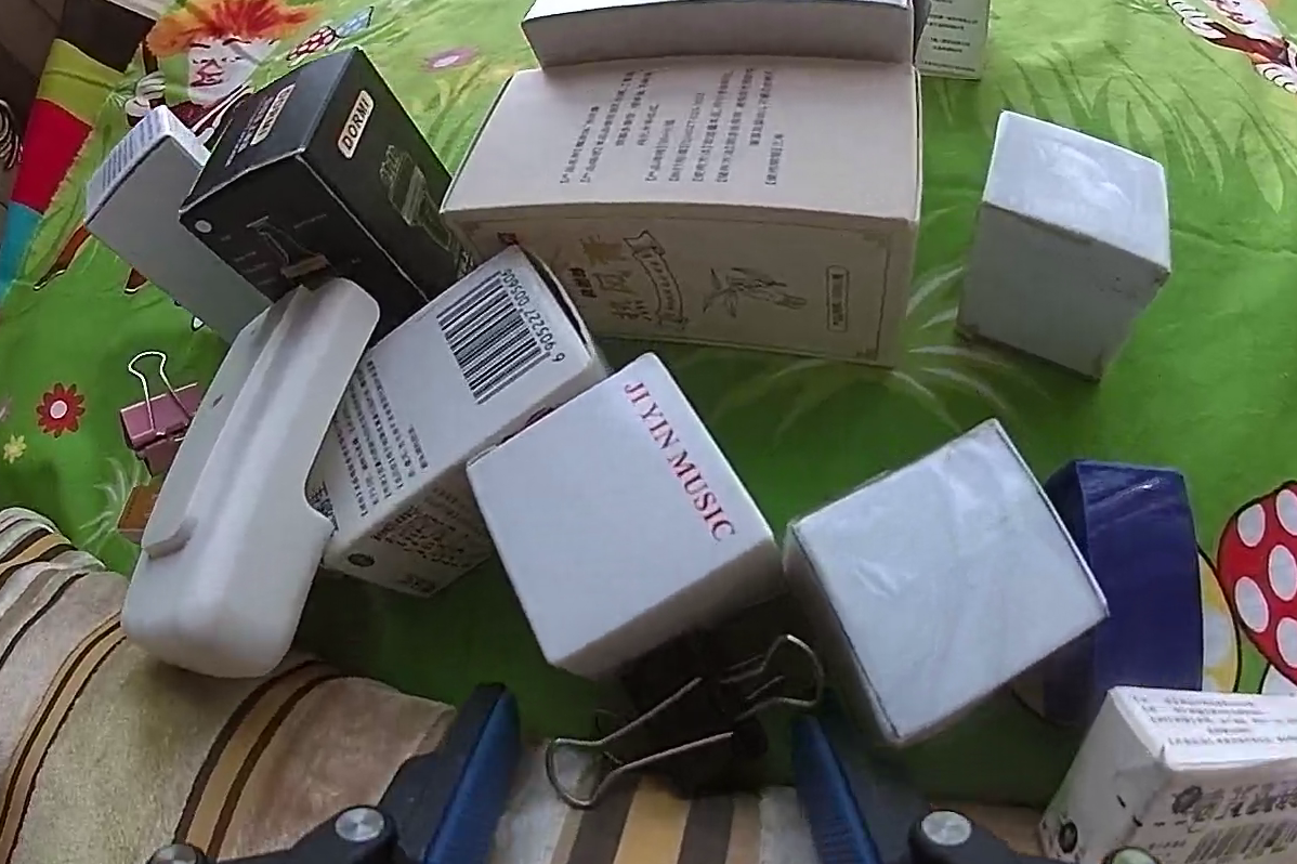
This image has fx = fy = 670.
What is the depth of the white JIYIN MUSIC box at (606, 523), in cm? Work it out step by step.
Physical span ≈ 4.0 cm
Endpoints: (506, 572), (730, 465)
Span in pixels = √((730 − 506)² + (572 − 465)²) = 248 px
Distance from the camera = focal length × physical span / span in pixels = 670 × 4.0 / 248 = 10.8 cm
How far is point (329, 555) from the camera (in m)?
0.119
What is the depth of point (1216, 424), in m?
0.121
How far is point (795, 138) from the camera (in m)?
0.108
